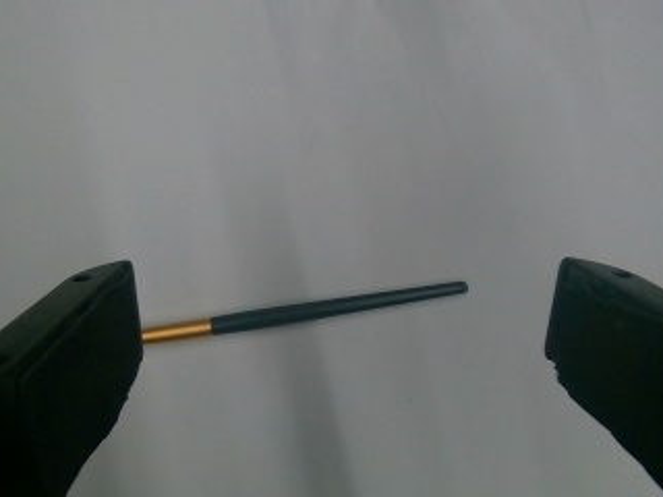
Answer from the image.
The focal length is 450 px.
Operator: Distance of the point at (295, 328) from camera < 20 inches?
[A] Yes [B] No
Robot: A
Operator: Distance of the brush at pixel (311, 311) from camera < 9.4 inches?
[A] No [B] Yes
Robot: B
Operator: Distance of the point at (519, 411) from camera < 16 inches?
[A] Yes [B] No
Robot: A
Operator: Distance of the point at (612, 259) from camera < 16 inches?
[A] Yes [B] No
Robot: A
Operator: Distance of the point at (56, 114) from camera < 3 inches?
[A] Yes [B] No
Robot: B
